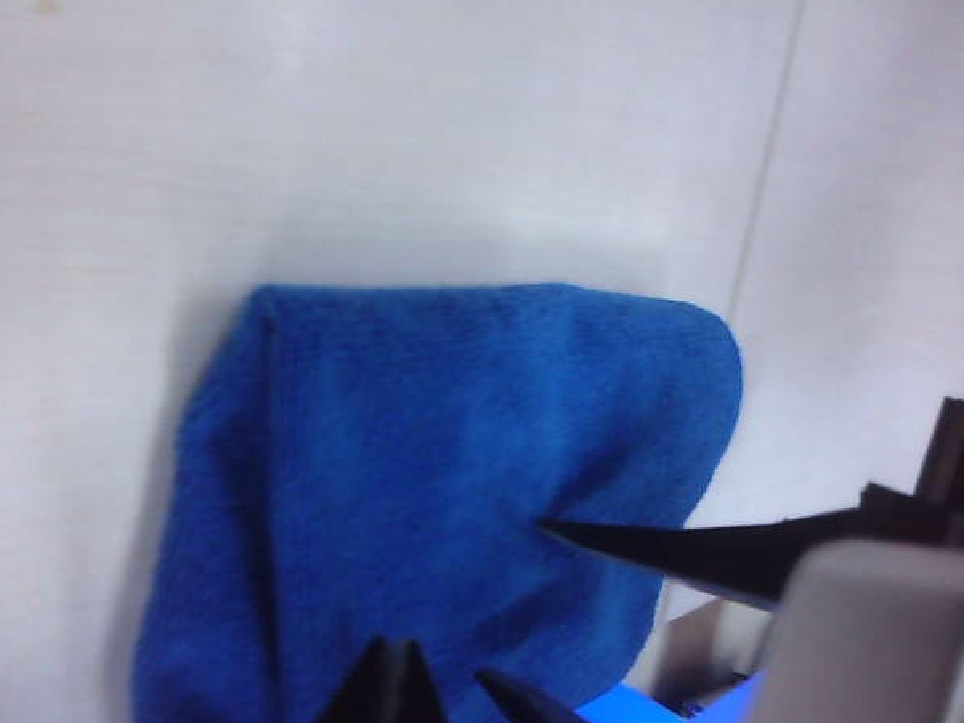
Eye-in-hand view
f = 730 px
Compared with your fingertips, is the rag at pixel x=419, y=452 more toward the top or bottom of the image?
top
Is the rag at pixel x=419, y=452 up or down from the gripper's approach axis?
down
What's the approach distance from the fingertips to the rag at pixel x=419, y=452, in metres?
0.072 m
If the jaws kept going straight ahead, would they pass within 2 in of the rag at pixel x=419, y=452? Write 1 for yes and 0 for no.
1
